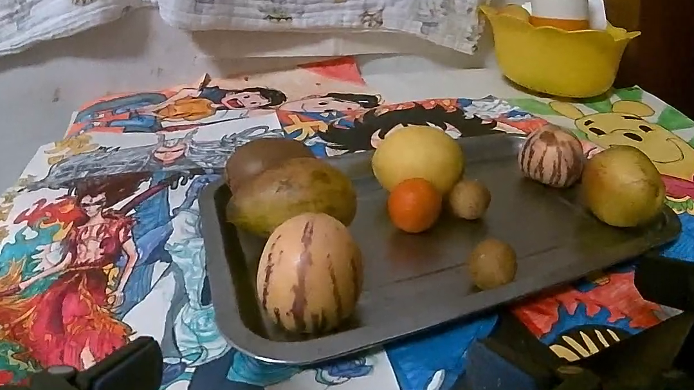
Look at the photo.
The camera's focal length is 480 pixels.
Q: Name the smaller of the two real objects: the striped pepino melon at (x=311, y=262) or the small orange at (x=415, y=201).
A: The small orange.
Q: The striped pepino melon at (x=311, y=262) is the goal; which way does the yellow bowl at (x=547, y=59) move relative to the camera: farther or closer?
A: Closer.
Q: Would a robot that picked up the metal tray at (x=419, y=286) and carried it to the yellow bowl at (x=547, y=59) need to move it farther from the camera or closer to the camera?
A: Farther.
